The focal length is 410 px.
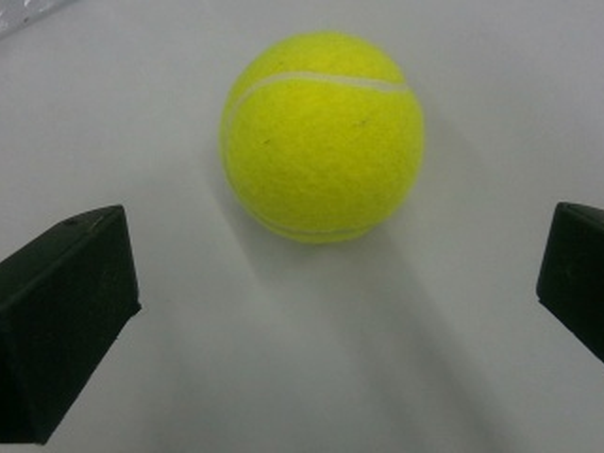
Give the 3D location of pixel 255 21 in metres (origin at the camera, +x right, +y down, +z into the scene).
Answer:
(-0.022, -0.099, 0.198)

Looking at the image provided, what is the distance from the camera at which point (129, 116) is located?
7.31 inches

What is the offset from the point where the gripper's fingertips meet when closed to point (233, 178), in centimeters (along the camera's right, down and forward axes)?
(-3.1, -2.1, 1.4)

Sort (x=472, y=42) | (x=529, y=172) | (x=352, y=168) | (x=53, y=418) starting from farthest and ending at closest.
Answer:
(x=472, y=42)
(x=529, y=172)
(x=352, y=168)
(x=53, y=418)

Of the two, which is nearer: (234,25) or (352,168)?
(352,168)

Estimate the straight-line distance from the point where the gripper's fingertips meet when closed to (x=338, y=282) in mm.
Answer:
48

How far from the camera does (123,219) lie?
0.09 metres

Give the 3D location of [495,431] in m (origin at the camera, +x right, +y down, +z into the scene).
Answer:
(0.066, 0.070, 0.138)

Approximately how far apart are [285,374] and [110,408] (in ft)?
0.21

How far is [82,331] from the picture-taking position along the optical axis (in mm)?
71

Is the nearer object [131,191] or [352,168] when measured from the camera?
[352,168]

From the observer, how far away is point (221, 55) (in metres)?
0.19

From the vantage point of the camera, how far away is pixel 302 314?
0.15 metres

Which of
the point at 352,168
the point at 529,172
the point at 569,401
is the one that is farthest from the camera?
the point at 529,172

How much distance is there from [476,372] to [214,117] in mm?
147

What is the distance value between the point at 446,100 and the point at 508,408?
12.4 centimetres

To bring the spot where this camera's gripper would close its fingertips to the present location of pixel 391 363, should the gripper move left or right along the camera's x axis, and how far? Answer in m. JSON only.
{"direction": "right", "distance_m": 0.022}

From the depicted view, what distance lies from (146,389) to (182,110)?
0.12m

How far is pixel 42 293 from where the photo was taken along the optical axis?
61 mm

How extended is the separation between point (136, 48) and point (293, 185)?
0.446 ft

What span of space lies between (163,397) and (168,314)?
1.17 inches

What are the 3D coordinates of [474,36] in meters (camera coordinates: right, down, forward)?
(0.080, -0.088, 0.188)

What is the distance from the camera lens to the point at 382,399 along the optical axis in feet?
0.47

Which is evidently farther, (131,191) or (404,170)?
(131,191)

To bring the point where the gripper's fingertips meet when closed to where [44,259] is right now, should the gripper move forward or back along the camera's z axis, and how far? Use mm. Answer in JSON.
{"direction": "back", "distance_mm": 46}

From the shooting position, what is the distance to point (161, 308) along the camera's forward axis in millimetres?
159

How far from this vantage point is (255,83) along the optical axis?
0.386 feet
